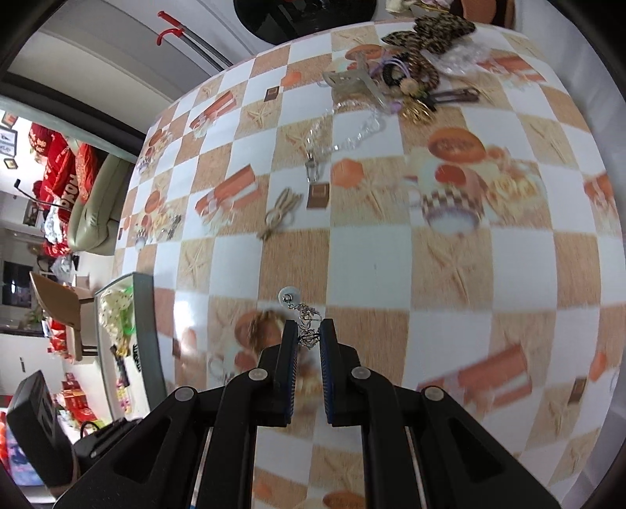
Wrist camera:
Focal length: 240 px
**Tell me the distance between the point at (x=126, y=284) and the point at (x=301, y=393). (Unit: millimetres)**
322

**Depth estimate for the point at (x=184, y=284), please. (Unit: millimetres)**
267

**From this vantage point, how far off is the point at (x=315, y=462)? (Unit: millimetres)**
172

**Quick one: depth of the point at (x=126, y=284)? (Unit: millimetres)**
309

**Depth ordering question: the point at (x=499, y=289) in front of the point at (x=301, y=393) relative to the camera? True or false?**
True.

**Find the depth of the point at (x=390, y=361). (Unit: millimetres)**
164

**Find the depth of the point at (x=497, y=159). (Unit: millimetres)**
142

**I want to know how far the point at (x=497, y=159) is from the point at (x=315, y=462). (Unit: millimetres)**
317

